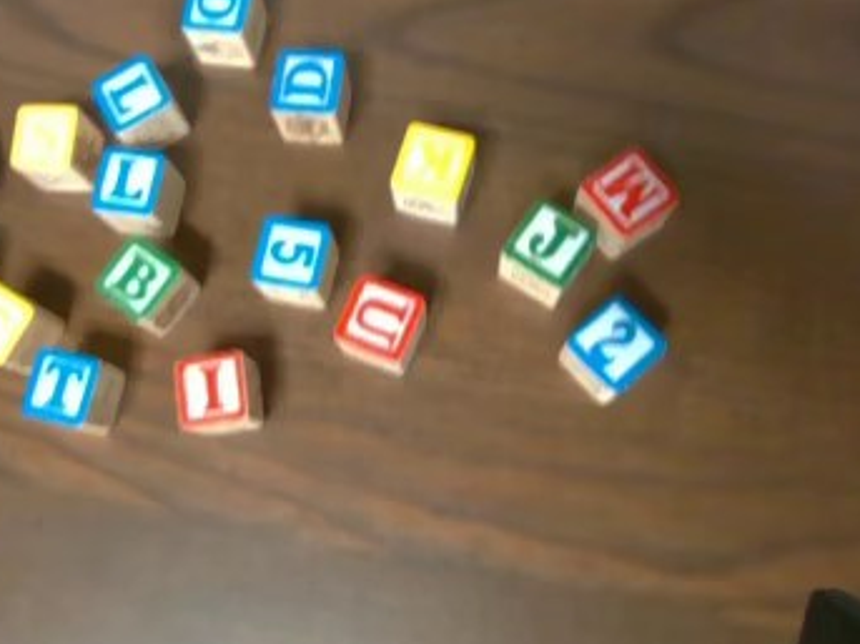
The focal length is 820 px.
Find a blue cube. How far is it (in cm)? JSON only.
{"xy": [289, 256], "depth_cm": 34.9}
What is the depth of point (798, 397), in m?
0.344
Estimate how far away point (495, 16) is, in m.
0.389
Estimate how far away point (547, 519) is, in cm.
34.7
